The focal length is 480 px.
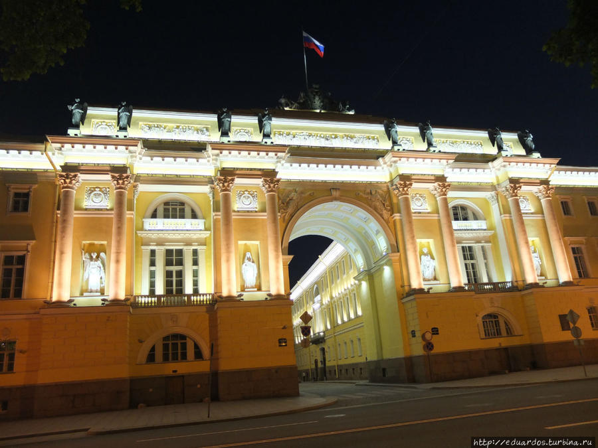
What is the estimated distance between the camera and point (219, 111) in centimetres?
3097

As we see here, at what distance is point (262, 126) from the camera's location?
3162 centimetres

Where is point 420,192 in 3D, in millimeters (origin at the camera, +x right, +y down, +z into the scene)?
(8387, -2206, 33375)

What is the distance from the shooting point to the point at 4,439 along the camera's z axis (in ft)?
53.2

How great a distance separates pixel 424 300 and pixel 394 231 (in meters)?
5.21

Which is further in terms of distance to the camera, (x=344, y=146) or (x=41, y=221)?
(x=344, y=146)

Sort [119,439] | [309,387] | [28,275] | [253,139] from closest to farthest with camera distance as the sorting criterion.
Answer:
[119,439], [28,275], [253,139], [309,387]

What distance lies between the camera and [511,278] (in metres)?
33.2

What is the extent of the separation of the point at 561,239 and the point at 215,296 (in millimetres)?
24675

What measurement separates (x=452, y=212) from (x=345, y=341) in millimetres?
20885

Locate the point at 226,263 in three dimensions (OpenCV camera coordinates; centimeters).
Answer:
(-415, 225, 2775)

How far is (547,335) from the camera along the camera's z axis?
3130 cm

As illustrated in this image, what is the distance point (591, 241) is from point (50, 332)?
3648cm

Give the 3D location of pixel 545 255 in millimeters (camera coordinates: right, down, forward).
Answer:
(17441, 2254, 34094)

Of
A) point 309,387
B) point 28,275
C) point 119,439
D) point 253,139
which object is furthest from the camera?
point 309,387

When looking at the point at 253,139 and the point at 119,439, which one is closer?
the point at 119,439

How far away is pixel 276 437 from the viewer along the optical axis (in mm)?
11242

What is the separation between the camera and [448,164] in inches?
1335

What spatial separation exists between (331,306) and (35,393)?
1411 inches

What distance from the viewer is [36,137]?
28.7m

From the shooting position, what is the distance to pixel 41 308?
80.6 feet

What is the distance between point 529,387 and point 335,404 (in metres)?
7.75

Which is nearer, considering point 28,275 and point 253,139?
point 28,275
